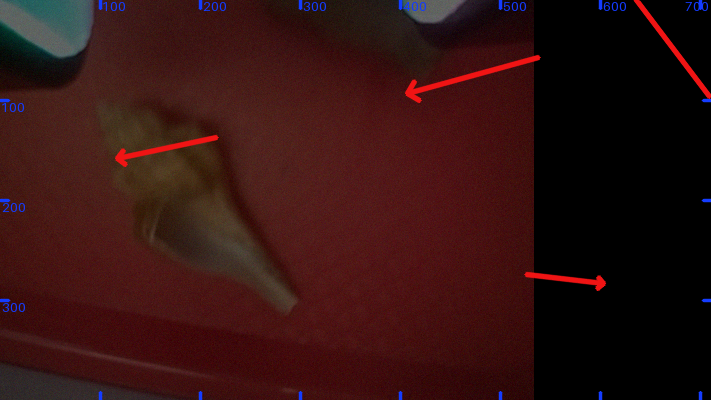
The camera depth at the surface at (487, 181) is 0.138 metres.
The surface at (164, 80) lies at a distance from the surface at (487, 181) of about 0.110 metres.
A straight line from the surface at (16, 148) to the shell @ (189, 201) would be 0.062 metres long.
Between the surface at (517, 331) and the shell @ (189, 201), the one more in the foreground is the shell @ (189, 201).
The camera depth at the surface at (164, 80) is 0.125 metres.
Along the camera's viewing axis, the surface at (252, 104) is 0.128 metres out.
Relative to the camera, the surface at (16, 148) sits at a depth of 0.126 metres.
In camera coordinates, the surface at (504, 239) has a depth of 0.143 metres.
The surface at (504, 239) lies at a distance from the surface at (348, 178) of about 0.059 metres.
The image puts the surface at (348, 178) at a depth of 0.135 metres.
